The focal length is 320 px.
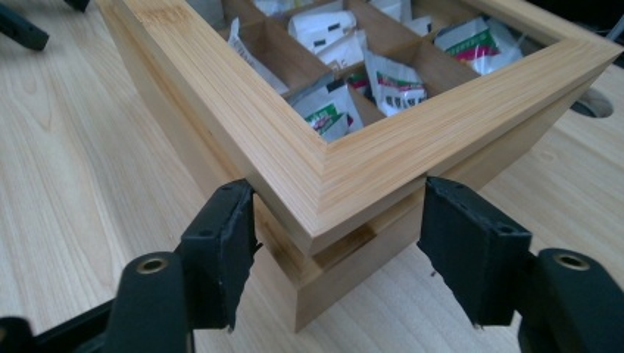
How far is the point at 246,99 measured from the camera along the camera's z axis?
106 mm

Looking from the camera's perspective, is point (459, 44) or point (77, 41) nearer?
point (459, 44)

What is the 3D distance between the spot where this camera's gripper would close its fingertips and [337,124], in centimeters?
5.6

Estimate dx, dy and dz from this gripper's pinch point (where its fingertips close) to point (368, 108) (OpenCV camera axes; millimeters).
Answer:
(19, -40, 43)

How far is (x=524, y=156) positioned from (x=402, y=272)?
146 mm

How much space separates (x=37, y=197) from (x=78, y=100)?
3.64 inches

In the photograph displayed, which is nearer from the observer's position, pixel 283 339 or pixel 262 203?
pixel 262 203

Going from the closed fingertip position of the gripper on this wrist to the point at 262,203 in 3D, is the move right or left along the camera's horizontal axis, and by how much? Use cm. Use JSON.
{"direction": "left", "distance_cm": 2.4}

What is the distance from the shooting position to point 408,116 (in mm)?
116

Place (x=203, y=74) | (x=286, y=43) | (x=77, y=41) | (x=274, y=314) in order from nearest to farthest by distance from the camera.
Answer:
(x=203, y=74)
(x=274, y=314)
(x=286, y=43)
(x=77, y=41)

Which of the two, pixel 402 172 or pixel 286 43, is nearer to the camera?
pixel 402 172

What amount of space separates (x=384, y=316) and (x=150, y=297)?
5.72 inches

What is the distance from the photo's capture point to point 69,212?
0.197m

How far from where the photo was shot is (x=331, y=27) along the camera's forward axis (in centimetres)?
21.7

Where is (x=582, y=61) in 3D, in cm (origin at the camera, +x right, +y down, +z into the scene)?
(14.9, -6.4, 17.5)

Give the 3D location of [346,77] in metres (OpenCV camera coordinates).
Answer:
(0.019, -0.053, 0.170)

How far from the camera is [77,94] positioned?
0.847 feet

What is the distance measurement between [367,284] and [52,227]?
0.190 m

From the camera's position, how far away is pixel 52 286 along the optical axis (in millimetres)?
171

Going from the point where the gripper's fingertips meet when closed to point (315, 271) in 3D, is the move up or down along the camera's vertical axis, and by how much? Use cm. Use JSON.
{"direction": "down", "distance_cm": 2.1}

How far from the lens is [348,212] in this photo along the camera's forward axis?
0.082 m

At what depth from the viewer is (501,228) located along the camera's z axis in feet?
0.224

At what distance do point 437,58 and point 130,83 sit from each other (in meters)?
0.242

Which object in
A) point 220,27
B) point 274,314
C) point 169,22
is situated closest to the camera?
point 169,22

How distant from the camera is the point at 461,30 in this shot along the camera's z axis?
0.685 ft

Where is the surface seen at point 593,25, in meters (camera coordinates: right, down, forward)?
(1.471, -0.786, 1.660)
